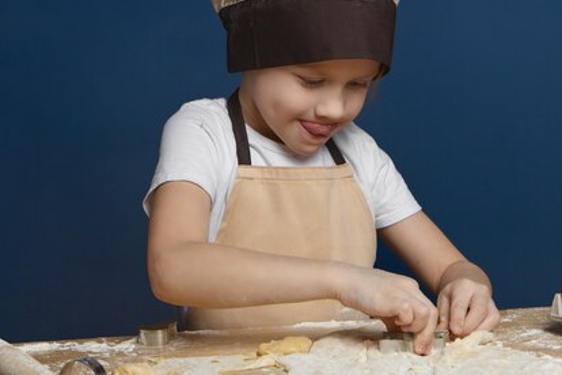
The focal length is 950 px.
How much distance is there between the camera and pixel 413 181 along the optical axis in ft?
7.71

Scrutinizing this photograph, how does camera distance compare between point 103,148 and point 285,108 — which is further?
point 103,148

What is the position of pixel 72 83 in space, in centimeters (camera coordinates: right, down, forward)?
(-48, -24, 222)

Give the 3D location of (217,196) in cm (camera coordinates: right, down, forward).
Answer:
(-10, 1, 153)

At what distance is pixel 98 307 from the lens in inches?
92.1

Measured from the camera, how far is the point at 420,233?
1.68m

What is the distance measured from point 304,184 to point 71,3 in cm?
94

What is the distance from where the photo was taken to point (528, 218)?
2425mm

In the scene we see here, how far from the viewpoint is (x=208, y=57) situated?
226 centimetres

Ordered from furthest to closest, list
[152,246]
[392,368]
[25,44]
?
[25,44], [152,246], [392,368]

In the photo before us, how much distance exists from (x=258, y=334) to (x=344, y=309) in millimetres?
371

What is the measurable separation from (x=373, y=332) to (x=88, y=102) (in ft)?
3.96

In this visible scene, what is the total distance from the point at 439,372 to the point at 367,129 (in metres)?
1.34

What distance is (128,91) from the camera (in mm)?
2243

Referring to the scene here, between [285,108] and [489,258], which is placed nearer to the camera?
[285,108]

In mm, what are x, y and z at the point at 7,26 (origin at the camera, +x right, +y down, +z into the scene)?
(-626, -369, 2195)

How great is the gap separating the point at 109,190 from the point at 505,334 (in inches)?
50.1

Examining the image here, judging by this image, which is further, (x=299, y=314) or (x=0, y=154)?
(x=0, y=154)

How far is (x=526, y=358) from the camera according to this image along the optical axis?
1070mm

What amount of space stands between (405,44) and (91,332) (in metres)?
1.03

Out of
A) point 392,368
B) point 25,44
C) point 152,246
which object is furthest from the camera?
point 25,44

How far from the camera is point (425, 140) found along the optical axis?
2350mm

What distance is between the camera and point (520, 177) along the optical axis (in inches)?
94.9
